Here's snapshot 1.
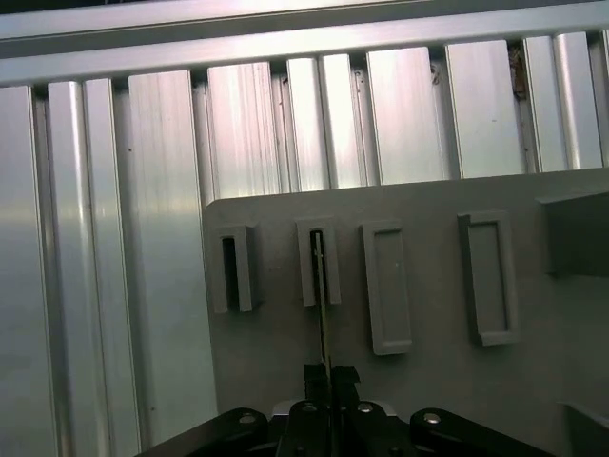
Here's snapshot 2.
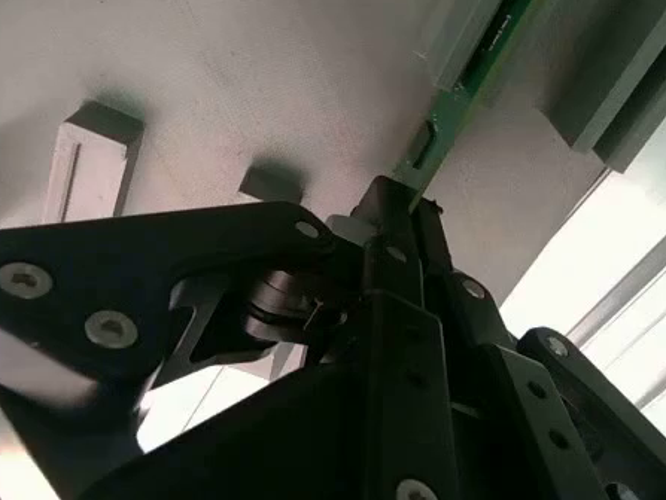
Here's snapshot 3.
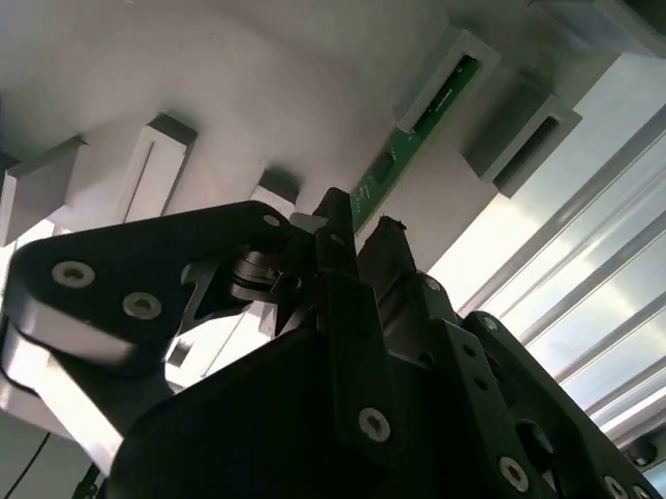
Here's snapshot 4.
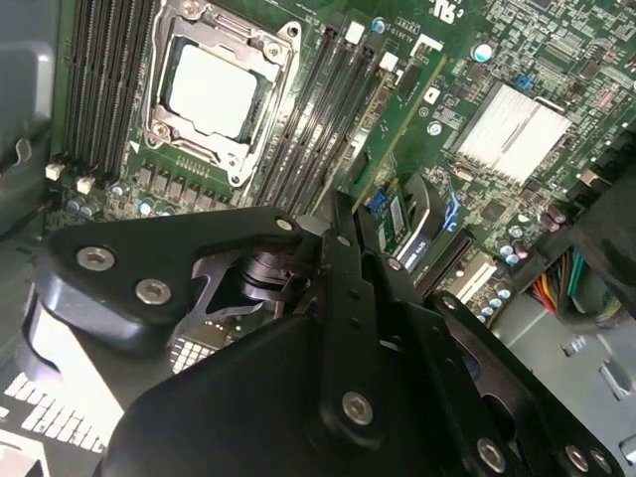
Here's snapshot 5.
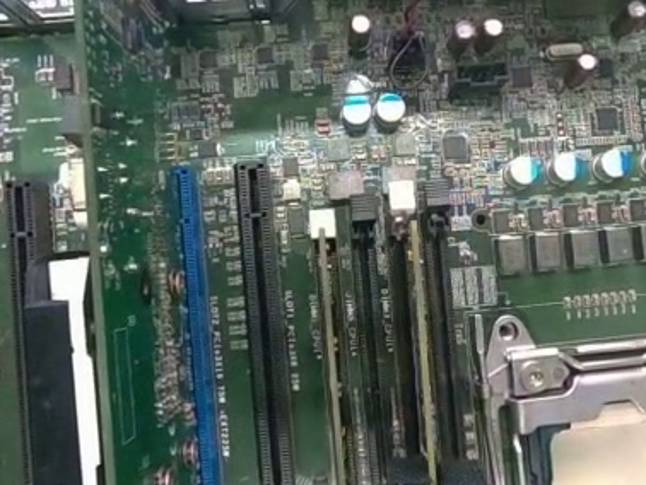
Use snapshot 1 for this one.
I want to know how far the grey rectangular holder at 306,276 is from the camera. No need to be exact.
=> About 163 mm from the camera.
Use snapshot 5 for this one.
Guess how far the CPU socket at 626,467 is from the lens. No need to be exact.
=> Roughly 180 mm from the viewpoint.
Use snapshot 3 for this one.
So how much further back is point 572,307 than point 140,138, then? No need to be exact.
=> By about 59 mm.
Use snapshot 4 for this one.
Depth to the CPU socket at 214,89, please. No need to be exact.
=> Roughly 217 mm.
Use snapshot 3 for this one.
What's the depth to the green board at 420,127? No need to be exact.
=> I'd estimate 143 mm.
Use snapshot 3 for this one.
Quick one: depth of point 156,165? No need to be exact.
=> I'd estimate 163 mm.
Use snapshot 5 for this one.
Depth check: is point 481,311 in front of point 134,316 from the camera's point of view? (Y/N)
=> N
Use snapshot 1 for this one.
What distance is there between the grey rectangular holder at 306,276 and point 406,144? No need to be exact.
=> It's about 83 mm.
